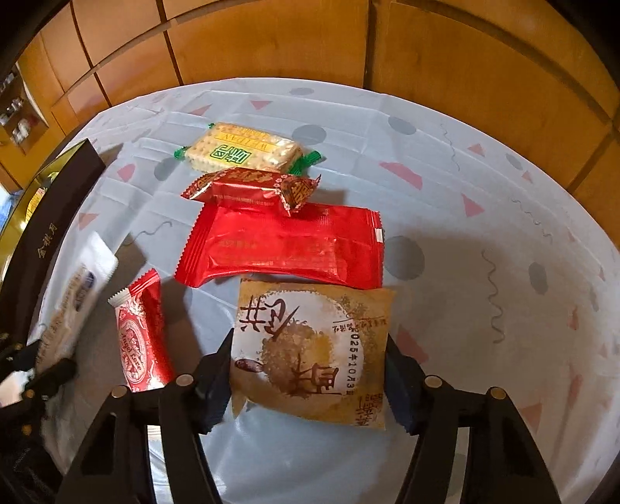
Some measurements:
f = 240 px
Locate a flat red packet and estimate the distance from the camera (inches). Return JSON. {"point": [282, 244], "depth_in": 5}
Locate a patterned cloth and estimate the distance from the camera (inches). Return JSON. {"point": [464, 248], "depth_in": 6}
Where in the image can you see a small red sweet? Return JSON. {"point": [252, 187]}
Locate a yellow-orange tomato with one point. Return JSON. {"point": null}
2 in — is the spot at (347,296) closer than that to the camera? Return JSON. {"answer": false}
